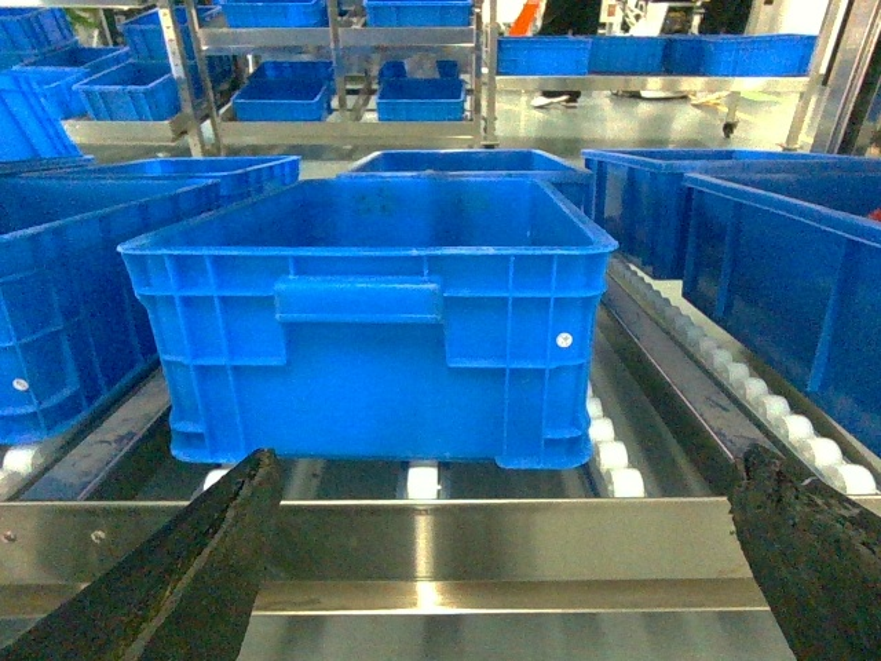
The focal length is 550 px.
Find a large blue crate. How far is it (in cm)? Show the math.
Pixel: (387, 317)
Opposite edges: (150, 316), (592, 324)
Span in the image = √((592 - 150)² + (324 - 316)²) = 442 px
Real span ≈ 29.0 cm
Depth = focal length × real span / span in the image = 550 × 29.0 / 442 = 36.1 cm
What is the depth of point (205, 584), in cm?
7.2
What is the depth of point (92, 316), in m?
0.47
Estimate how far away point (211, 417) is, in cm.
38.9
